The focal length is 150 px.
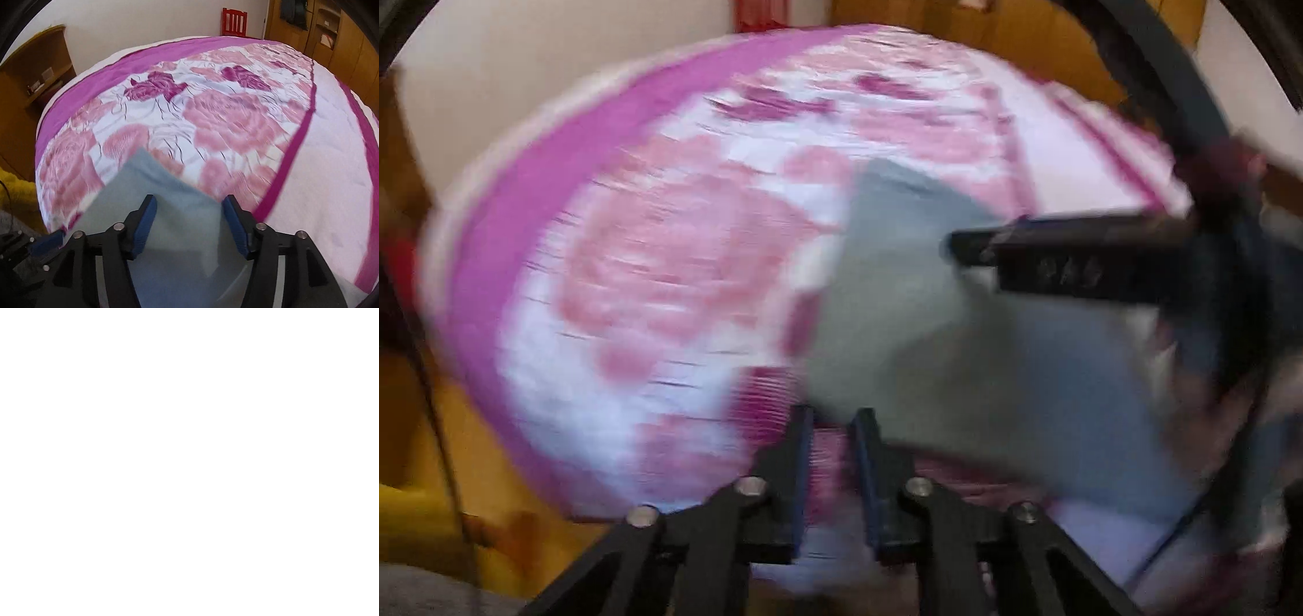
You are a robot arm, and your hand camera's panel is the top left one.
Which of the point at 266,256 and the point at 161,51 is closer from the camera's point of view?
the point at 266,256

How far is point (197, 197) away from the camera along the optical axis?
0.107 meters

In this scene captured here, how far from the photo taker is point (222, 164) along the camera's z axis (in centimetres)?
12.5

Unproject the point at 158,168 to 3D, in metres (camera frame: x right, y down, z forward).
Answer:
(-0.025, 0.012, 0.120)

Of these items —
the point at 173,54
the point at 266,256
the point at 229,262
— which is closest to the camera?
the point at 266,256

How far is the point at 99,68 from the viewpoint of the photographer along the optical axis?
10.39 inches

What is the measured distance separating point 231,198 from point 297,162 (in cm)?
9.5

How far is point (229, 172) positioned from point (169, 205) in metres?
0.056

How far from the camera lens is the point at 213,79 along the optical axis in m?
0.209

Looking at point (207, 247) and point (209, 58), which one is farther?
point (209, 58)

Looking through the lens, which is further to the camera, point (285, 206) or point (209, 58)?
point (209, 58)

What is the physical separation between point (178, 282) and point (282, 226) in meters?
0.093

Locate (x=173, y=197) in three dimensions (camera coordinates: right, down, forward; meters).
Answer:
(-0.012, 0.032, 0.108)

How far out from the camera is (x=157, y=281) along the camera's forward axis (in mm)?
73

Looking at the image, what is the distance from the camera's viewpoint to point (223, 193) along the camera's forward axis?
0.363ft

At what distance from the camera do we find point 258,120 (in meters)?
0.161

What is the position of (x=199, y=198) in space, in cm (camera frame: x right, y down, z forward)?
(0.7, 3.3, 10.7)

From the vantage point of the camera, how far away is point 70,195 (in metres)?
0.105

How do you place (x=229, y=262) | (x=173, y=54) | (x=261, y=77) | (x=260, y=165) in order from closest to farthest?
(x=229, y=262)
(x=260, y=165)
(x=261, y=77)
(x=173, y=54)

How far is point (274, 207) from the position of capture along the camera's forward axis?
0.337 ft

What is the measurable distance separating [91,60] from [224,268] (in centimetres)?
142.8

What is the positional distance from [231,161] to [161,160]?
6.2 cm
